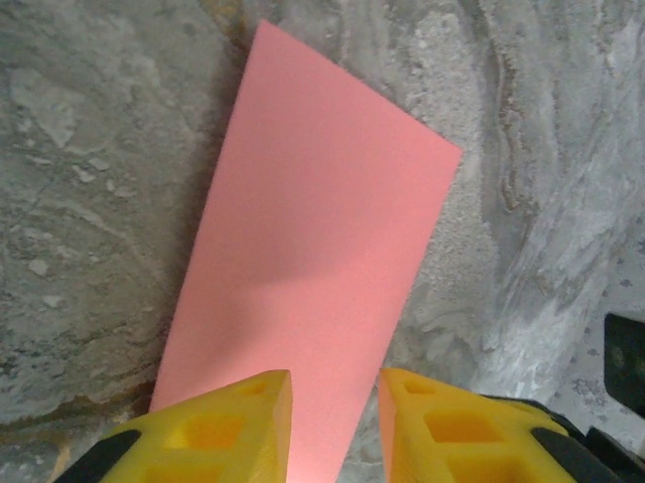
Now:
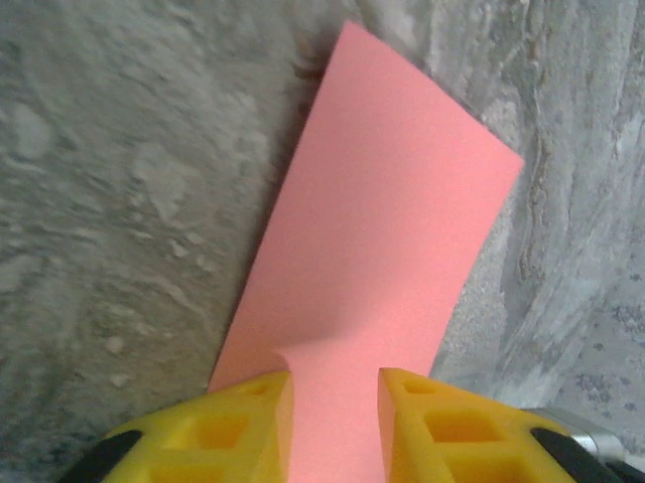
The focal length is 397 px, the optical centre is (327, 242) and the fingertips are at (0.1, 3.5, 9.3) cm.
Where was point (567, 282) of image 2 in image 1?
[571, 213]
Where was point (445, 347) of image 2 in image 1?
[425, 279]
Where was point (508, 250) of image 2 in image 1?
[483, 176]
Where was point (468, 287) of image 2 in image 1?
[439, 216]
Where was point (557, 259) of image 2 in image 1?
[552, 187]
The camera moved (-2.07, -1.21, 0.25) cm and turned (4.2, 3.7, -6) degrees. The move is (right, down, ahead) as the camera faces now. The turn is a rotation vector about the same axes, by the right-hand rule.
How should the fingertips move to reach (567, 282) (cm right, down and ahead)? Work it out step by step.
In image 1: (571, 213)
Lens distortion: small
Without the rotation = (571, 213) rotated by (-4.2, -3.7, 6) degrees = (537, 266)
Parallax in x = 537 - 567 = -30 px
Pixels from centre = 537 - 327 = 210 px
Depth = (focal length · move right - pixels from centre · move ahead) / parallax = (397 · (-2.07) - 210 · 0.25) / (-30) = (-821.79 - 52.5) / (-30) = -874.29 / (-30) = 29.1 cm
Right of the camera ≈ 17.8 cm
Down from the camera ≈ 3.0 cm
From the fingertips = (right, down, depth) - fingertips = (17.8, 3.0, 29.1) - (0.1, 3.5, 9.3) = (17.7, -0.5, 19.8) cm
Between the fingers? no
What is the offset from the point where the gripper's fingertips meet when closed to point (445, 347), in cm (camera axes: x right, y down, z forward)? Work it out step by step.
In image 1: (425, 279)
Lens distortion: small
Without the rotation = (425, 279) rotated by (-4.2, -3.7, 6) degrees = (393, 317)
Parallax in x = 393 - 445 = -52 px
Pixels from centre = 393 - 327 = 66 px
Depth = (focal length · move right - pixels from centre · move ahead) / parallax = (397 · (-2.07) - 66 · 0.25) / (-52) = (-821.79 - 16.5) / (-52) = -838.29 / (-52) = 16.1 cm
Right of the camera = (x - centre x) · depth / focal length = (445 - 327) · 16.1 / 397 = 4.8 cm
Down from the camera = (y - centre y) · depth / focal length = (347 - 242) · 16.1 / 397 = 4.3 cm
From the fingertips = (right, down, depth) - fingertips = (4.8, 4.3, 16.1) - (0.1, 3.5, 9.3) = (4.7, 0.8, 6.8) cm
Between the fingers? no
